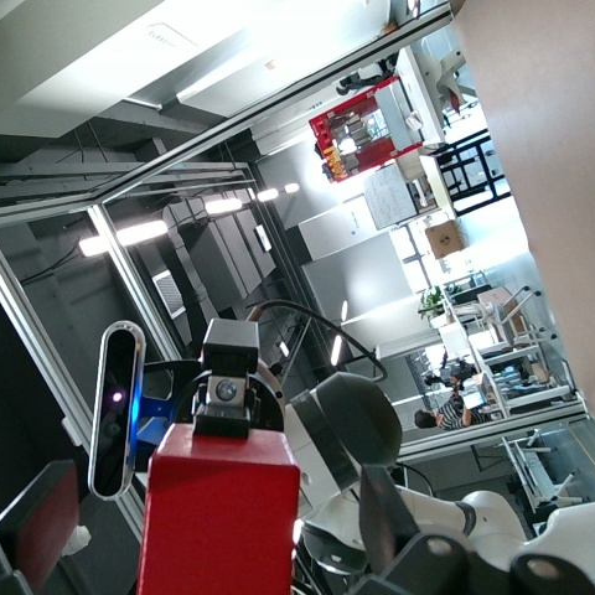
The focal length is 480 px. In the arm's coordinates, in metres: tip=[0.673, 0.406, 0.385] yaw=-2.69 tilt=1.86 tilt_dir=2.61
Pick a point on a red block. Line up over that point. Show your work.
Red block: pixel (222, 521)
Going straight down, the gripper lands at: (244, 468)
Gap right in the picture ≈ 0.004 m
Gap up in the picture ≈ 0.013 m, after correcting for the viewing angle (in raw pixels, the point is below the landing spot)
Picture right, in the arm's axes = (cos(yaw), sin(yaw)) = (cos(-2.69), sin(-2.69)) = (-0.900, -0.436)
Picture up, in the arm's axes = (-sin(yaw), cos(yaw)) = (0.436, -0.900)
Move = gap right * picture right + gap up * picture up = 0.004 * (-0.900, -0.436) + 0.013 * (0.436, -0.900) = (0.002, -0.013) m
Goal = tip + move = (0.673, 0.406) + (0.002, -0.013) = (0.675, 0.393) m
Distance to move = sqrt(0.002^2 + (-0.013)^2) = 0.013 m
Lined up already (within 0.02 m)? 0.013 < 0.02, so yes
